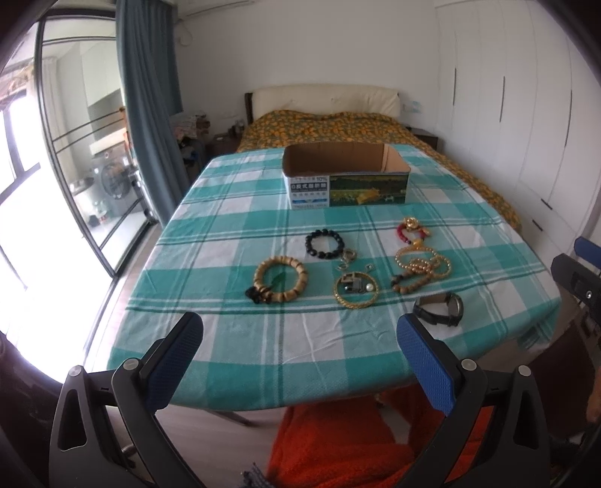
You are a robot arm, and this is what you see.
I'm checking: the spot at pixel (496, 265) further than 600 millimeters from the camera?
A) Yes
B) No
B) No
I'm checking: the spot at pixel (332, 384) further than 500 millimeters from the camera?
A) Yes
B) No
B) No
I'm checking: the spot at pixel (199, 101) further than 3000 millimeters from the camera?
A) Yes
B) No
B) No
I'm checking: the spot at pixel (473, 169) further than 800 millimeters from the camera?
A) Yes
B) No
A) Yes
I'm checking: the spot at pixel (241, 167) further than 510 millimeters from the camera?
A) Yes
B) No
A) Yes
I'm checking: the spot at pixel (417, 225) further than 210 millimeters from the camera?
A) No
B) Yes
B) Yes
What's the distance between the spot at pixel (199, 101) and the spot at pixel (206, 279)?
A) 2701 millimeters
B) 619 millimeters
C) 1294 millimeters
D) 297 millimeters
A) 2701 millimeters
